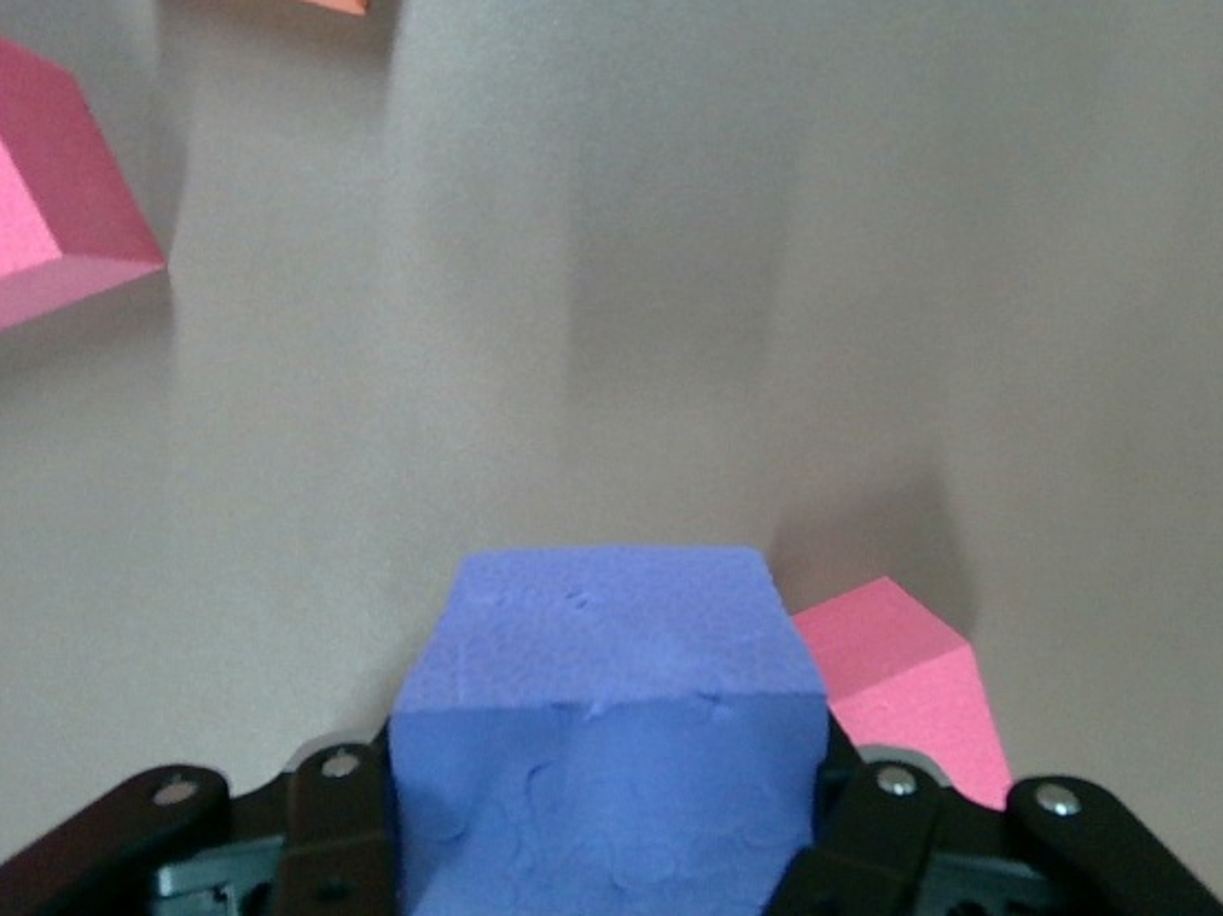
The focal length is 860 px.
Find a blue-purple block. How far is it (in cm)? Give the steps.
Location: (610, 716)
Endpoints: (391, 731), (826, 731)
Size in the image = 826 - 391 = 435 px
Real size: about 5.7 cm
Distance from the camera = focal length * real size / size in the image = 860 * 5.7 / 435 = 11.3 cm
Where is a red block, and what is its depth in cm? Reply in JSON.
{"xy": [56, 232], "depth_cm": 19.9}
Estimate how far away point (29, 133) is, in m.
0.206
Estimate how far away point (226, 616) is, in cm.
27.1
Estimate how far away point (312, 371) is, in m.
0.265
